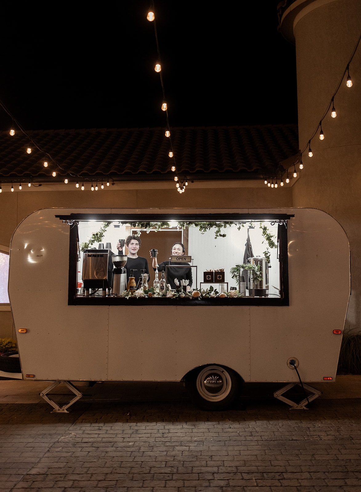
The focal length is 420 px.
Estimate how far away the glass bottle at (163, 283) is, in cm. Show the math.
Endpoints: (162, 269), (162, 293)
Real size ≈ 36.2 cm
Apparent size = 293 - 269 = 24 px
Depth = focal length * real size / apparent size = 420 * 36.2 / 24 = 633.5 cm
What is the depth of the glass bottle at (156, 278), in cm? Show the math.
Endpoints: (157, 265), (155, 288)
Real size ≈ 36.3 cm
Apparent size = sqrt((157 - 155)^2 + (288 - 265)^2) = 23 px
Depth = focal length * real size / apparent size = 420 * 36.3 / 23 = 662.9 cm
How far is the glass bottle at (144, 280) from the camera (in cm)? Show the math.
Endpoints: (144, 272), (144, 290)
Real size ≈ 28.4 cm
Apparent size = 290 - 272 = 18 px
Depth = focal length * real size / apparent size = 420 * 28.4 / 18 = 662.7 cm
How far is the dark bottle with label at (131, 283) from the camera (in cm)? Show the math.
Endpoints: (133, 269), (131, 292)
Real size ≈ 35.3 cm
Apparent size = sqrt((133 - 131)^2 + (292 - 269)^2) = 23 px
Depth = focal length * real size / apparent size = 420 * 35.3 / 23 = 644.6 cm
